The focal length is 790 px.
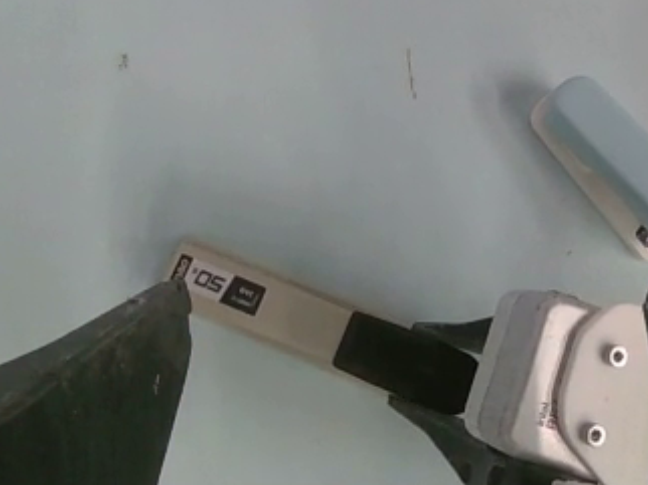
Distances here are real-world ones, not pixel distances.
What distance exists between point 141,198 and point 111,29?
8.1cm

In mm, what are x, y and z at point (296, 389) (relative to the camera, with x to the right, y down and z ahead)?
(-12, 68, 376)

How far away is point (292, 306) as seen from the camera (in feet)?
1.098

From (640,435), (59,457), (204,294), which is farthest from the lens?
(204,294)

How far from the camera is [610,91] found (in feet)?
1.331

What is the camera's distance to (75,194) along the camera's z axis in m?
0.369

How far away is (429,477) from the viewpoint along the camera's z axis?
15.04 inches

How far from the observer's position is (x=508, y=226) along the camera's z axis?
0.394 m

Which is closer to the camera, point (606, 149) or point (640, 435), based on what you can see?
point (640, 435)

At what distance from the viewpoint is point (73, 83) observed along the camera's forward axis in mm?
372

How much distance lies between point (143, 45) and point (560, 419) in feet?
0.897

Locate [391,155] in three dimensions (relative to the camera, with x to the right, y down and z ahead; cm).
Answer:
(3.4, -4.3, 38.9)

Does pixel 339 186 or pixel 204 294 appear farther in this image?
pixel 339 186

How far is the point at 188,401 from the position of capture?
1.215 feet

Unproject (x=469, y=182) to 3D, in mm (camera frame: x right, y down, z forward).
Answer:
(74, -31, 393)

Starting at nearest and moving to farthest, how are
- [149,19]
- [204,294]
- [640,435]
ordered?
1. [640,435]
2. [204,294]
3. [149,19]

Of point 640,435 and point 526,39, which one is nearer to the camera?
point 640,435

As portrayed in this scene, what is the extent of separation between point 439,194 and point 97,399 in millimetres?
289

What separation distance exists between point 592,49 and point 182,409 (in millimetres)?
277

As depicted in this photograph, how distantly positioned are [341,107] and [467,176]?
72mm

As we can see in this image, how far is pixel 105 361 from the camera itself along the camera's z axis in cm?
12.2

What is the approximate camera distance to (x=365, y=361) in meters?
0.331

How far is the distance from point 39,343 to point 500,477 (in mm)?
216
